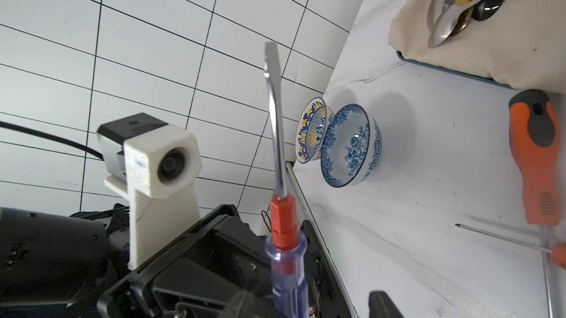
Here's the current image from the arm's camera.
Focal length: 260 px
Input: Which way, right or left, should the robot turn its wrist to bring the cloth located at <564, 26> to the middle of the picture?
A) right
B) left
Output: A)
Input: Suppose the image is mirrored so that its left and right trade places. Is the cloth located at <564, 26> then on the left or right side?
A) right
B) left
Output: B)
